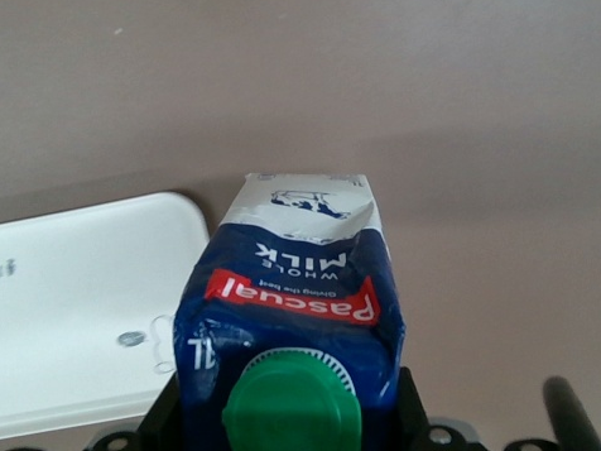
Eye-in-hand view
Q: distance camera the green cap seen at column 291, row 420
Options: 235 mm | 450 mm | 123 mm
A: 123 mm
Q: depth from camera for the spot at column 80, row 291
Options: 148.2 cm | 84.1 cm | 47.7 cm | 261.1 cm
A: 47.7 cm
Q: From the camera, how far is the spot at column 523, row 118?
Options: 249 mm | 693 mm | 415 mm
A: 415 mm
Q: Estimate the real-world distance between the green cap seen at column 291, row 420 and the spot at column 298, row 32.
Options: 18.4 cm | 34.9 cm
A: 34.9 cm
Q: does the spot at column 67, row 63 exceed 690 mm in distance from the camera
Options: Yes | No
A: No
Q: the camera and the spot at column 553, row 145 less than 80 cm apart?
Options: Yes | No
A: Yes
